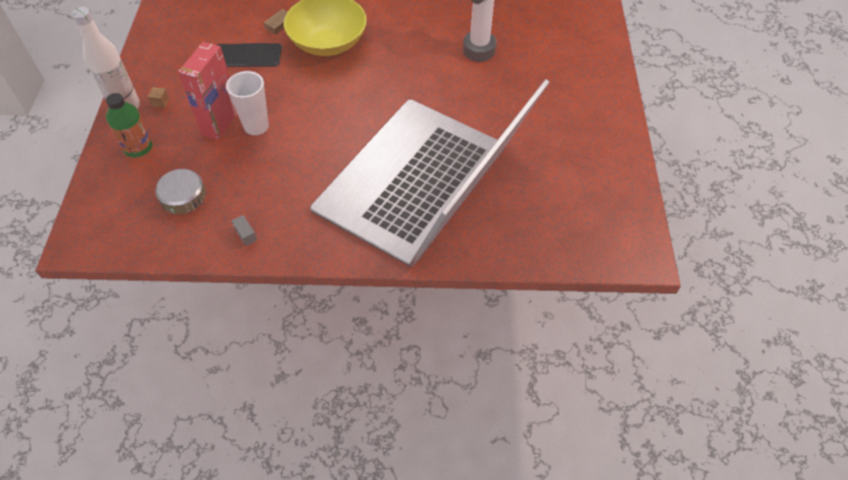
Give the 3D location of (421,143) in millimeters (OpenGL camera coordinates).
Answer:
(-5, 190, -1382)

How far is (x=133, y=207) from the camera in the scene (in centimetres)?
130.5

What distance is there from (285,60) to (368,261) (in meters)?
0.56

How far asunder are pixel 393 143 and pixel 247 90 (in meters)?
0.30

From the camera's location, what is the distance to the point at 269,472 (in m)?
1.63

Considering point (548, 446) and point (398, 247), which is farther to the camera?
point (548, 446)

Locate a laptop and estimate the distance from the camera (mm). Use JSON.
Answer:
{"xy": [411, 179], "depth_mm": 1330}

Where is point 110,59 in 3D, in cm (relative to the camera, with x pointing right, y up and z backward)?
(-59.2, 34.1, -133.0)

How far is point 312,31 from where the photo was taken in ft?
5.17

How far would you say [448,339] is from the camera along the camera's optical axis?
1826 mm

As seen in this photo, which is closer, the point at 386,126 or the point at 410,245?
the point at 410,245

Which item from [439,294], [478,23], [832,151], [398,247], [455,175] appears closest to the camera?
[398,247]

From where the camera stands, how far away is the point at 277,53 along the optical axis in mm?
1531

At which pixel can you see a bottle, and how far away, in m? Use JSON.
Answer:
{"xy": [127, 126], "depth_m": 1.306}

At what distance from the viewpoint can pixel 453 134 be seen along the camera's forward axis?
4.579 ft

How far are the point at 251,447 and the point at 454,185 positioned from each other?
828 mm

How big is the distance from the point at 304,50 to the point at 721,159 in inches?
53.64

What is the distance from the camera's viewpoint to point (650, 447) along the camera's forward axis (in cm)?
167.0

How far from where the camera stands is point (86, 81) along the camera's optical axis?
92.56 inches
